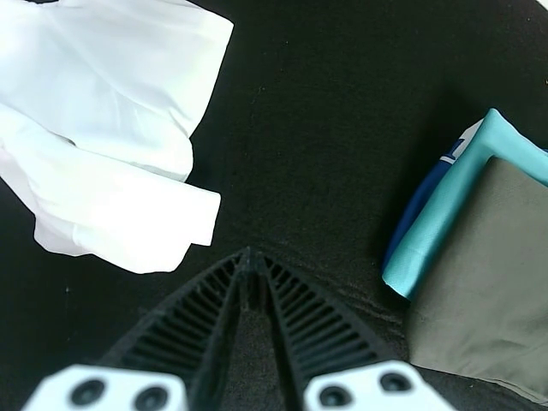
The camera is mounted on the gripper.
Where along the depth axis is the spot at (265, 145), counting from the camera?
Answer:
29.3 cm
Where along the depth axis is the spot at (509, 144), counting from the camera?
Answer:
26.5 cm
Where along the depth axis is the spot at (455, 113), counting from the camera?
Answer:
31.8 cm
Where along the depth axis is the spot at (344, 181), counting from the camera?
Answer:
30.3 cm
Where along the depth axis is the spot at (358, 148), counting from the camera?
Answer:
30.5 cm
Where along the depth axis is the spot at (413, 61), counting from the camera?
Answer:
31.2 cm
